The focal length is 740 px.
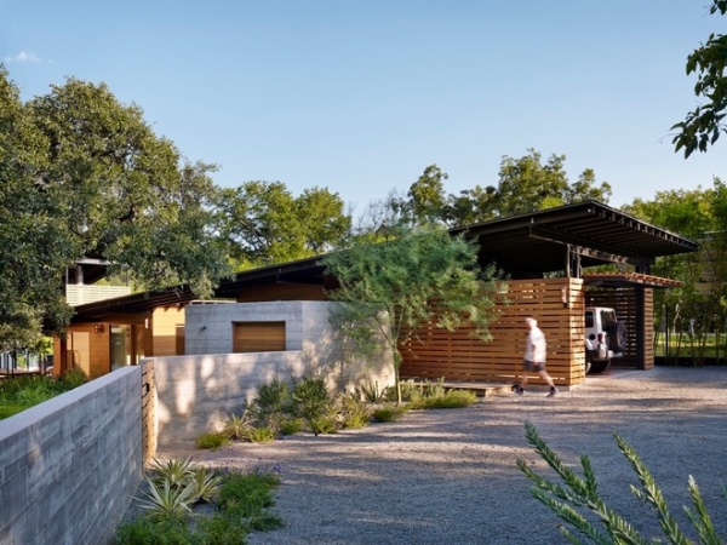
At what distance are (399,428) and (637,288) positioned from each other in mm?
12128

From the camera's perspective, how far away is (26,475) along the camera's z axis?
3764 millimetres

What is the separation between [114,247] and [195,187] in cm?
808

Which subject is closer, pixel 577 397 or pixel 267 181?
pixel 577 397

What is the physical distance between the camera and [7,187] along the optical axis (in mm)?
14742

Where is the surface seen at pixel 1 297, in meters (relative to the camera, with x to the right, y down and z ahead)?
(-7.02, 0.48, 14.46)

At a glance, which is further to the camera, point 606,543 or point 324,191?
point 324,191

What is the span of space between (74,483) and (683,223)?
81.5ft

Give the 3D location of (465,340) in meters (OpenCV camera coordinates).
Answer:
(2.55, 1.71, 18.55)

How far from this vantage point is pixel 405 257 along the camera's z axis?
15.3 metres

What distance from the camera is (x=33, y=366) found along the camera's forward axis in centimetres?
3819

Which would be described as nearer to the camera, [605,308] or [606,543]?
[606,543]

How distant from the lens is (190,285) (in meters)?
19.7

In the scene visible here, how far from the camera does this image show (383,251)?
15.4 m

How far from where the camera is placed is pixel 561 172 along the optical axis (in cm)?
3916

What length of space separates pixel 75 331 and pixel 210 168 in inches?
317

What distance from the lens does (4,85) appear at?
2152 cm

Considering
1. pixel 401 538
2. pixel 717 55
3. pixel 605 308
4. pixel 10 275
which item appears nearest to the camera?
pixel 717 55

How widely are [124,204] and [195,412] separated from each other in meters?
11.7

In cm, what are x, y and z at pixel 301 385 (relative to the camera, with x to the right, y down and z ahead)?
(-112, 203, 1334)

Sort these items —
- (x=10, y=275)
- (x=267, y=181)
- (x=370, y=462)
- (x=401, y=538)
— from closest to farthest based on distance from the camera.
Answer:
(x=401, y=538), (x=370, y=462), (x=10, y=275), (x=267, y=181)

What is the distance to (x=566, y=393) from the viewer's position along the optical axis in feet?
53.9

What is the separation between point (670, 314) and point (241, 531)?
73.0ft
